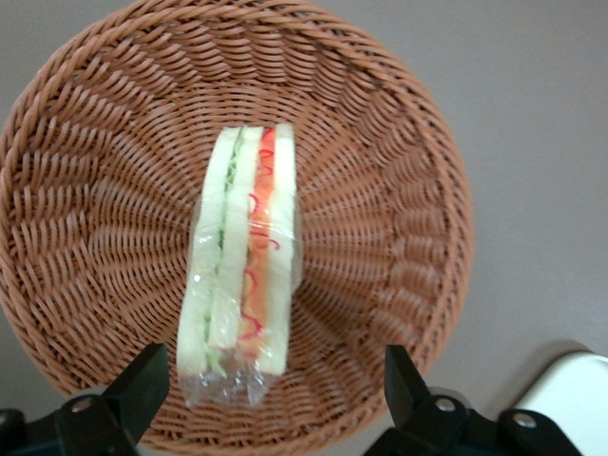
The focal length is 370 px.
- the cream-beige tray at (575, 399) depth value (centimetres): 30
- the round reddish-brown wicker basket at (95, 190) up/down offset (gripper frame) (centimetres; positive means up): 7
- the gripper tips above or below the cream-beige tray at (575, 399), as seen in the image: above
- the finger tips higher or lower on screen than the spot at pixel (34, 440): higher
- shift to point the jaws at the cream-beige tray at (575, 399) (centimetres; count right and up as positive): [24, -11]
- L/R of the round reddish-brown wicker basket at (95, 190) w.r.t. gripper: left
